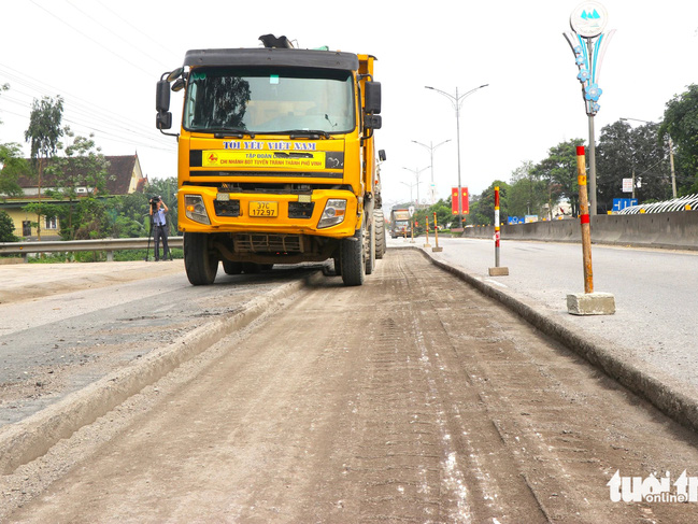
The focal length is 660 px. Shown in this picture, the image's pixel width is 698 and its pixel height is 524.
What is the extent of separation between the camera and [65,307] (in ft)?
27.3

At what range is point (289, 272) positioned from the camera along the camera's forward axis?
13132 millimetres

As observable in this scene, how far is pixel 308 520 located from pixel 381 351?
2915 mm

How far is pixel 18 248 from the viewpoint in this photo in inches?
864

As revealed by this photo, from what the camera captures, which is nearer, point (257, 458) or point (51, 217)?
point (257, 458)

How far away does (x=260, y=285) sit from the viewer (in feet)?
32.3

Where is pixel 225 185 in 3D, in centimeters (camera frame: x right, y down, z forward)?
(-171, -105, 908)

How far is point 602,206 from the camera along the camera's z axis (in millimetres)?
79838

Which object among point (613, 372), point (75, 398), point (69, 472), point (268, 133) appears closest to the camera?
point (69, 472)

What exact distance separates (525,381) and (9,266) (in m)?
18.0

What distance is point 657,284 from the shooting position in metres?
8.66

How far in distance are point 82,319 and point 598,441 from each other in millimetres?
5434

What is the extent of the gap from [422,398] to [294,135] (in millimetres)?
6024

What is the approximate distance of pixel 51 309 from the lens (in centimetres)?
815

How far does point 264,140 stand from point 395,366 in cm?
527

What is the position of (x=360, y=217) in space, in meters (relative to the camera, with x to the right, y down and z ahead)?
(0.18, -0.67, 9.94)

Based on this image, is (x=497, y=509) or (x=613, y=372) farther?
(x=613, y=372)

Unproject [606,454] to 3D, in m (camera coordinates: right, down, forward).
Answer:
(1.08, 0.81, 2.78)

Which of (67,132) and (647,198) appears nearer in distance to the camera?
(67,132)

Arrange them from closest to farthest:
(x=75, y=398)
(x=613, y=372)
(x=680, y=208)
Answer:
(x=75, y=398)
(x=613, y=372)
(x=680, y=208)

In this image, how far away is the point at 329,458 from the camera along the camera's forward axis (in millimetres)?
2807

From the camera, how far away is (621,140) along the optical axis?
76.3 m

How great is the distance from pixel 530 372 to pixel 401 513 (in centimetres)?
225
